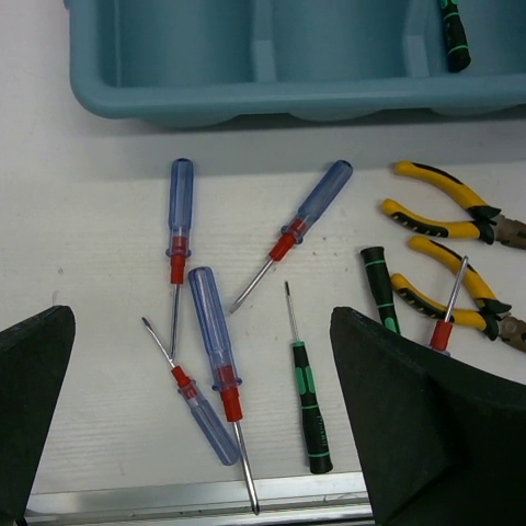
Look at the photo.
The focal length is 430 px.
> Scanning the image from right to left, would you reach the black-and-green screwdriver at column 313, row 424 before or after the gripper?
before
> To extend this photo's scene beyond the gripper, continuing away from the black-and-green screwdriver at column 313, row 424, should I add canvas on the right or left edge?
left
